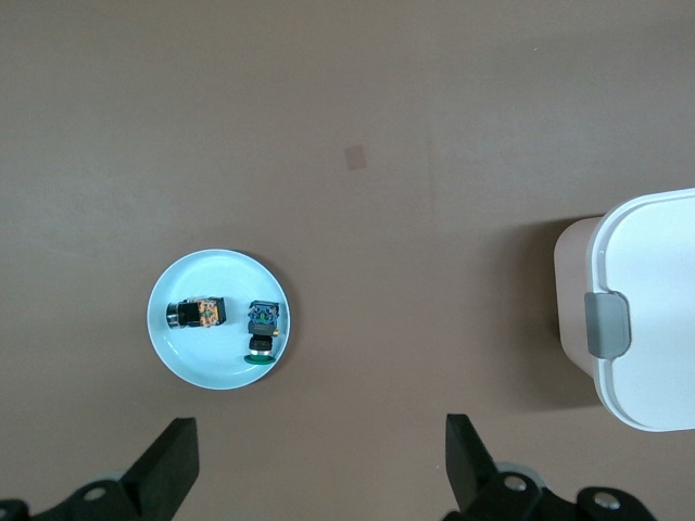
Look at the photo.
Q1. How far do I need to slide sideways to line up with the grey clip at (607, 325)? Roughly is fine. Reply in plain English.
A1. The off-center distance of the grey clip at (607, 325) from the gripper centerline is 10 inches to the right.

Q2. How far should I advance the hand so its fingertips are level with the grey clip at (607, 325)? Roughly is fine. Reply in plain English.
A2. Along where the gripper points, the separation between its tips and the grey clip at (607, 325) is 9 inches.

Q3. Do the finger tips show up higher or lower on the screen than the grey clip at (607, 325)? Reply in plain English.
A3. In the photo, the finger tips appear lower than the grey clip at (607, 325).

